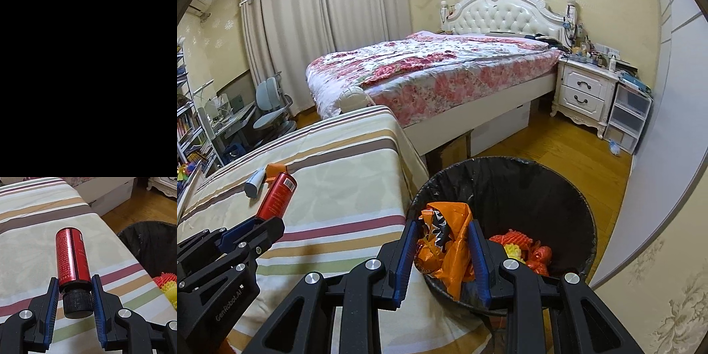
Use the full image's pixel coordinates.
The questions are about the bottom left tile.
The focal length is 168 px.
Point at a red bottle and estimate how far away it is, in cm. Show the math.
Pixel: (72, 259)
Opposite edges: (57, 274), (89, 271)
Apparent size = sqrt((89 - 57)^2 + (274 - 271)^2) = 32 px
Physical size ≈ 2.2 cm
Depth = focal length * physical size / apparent size = 168 * 2.2 / 32 = 11.6 cm
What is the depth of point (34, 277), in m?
0.186
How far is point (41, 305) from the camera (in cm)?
8.5
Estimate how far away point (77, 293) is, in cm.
10.5
